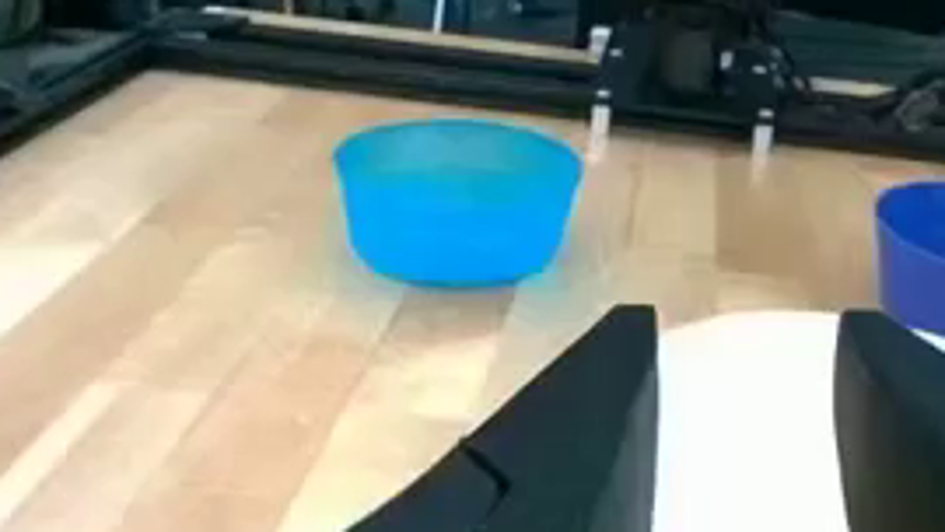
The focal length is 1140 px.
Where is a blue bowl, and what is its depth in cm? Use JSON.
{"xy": [460, 187], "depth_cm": 52.2}
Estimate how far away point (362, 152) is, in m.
0.528
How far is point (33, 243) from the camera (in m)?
0.501
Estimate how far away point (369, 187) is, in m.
0.496
